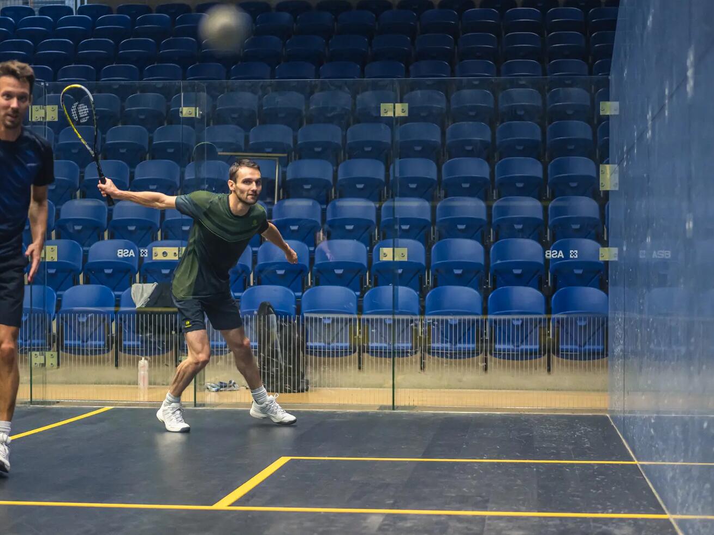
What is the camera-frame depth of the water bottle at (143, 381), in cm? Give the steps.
Opposite edges: (143, 357), (143, 400)
Physical span across the view ≈ 25.7 cm
Span in the image = 400 - 357 = 43 px
Focal length ≈ 1020 px
Distance from the camera = focal length × physical span / span in the image = 1020 × 25.7 / 43 = 609.6 cm
